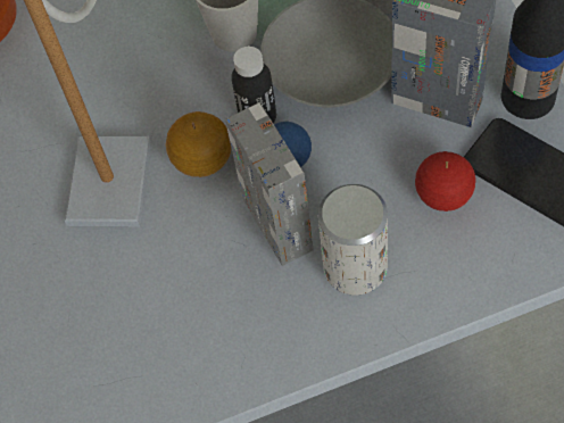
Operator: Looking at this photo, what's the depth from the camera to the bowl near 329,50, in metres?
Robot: 1.318 metres or so.
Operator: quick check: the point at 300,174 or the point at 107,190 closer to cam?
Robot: It's the point at 300,174.
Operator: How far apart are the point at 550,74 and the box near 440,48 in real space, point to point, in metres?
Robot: Best guess: 0.125 metres.
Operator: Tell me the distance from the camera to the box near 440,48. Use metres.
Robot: It's 1.156 metres away.
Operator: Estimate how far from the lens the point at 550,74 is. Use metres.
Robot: About 1.186 metres.
